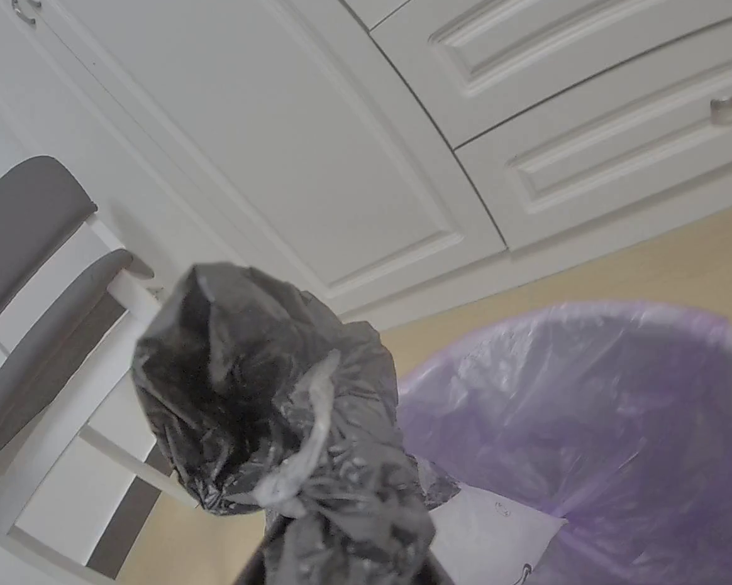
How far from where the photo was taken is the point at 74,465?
606 millimetres

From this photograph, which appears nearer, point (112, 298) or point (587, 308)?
point (587, 308)

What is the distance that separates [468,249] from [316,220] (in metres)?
0.26

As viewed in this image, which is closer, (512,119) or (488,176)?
(512,119)

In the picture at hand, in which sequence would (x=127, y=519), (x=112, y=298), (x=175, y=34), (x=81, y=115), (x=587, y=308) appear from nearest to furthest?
(x=587, y=308)
(x=112, y=298)
(x=175, y=34)
(x=81, y=115)
(x=127, y=519)

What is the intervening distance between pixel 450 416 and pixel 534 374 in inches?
2.12

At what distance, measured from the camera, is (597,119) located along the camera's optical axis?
1.090 feet

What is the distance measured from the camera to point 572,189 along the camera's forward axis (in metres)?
0.40

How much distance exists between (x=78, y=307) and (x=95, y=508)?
2.757 ft

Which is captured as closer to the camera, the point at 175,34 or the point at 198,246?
the point at 175,34

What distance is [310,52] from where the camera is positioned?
14.29 inches

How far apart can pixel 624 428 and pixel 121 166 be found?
2.751 feet

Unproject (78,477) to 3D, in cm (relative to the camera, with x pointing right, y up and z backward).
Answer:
(-77.4, -50.4, -59.9)

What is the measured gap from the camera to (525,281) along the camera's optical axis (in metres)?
0.53

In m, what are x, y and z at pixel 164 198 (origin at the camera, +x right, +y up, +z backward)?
(-0.412, 0.199, -0.585)

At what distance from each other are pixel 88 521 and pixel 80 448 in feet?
0.67

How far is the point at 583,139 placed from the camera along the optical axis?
354 millimetres

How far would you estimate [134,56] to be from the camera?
388 millimetres

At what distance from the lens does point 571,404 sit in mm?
157

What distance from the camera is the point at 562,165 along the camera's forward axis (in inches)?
15.14

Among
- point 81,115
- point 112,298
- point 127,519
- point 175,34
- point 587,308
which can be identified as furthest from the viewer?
point 127,519

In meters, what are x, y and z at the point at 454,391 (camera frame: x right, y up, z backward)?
(0.053, -0.057, -0.184)

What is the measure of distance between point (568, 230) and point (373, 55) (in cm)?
36.5
